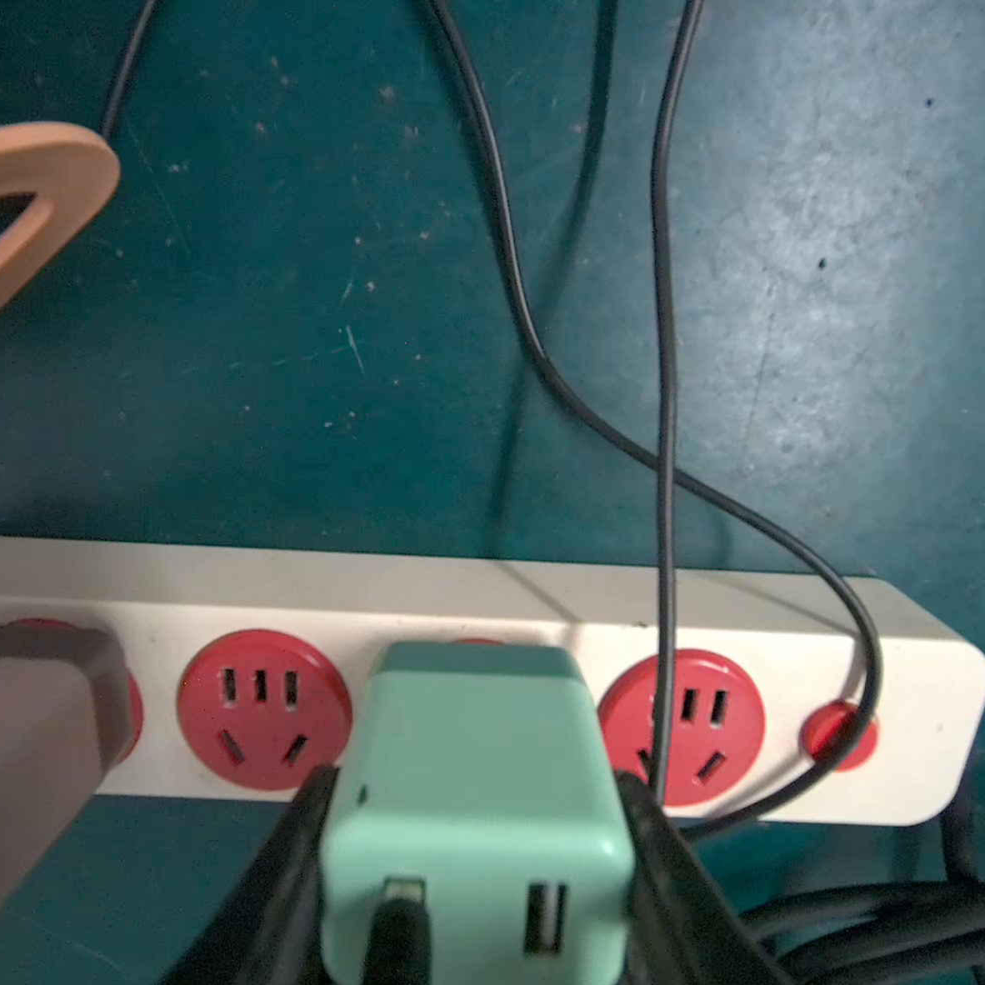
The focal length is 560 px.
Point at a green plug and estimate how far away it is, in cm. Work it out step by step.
Location: (472, 762)
Endpoints: (327, 815), (628, 828)
Size in the image = sqrt((628 - 327)**2 + (828 - 815)**2) = 301 px
Physical size ~ 3.8 cm
Distance from the camera = focal length * physical size / size in the image = 560 * 3.8 / 301 = 7.1 cm
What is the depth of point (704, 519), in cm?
13.2
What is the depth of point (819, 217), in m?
0.11
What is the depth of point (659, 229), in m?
0.11
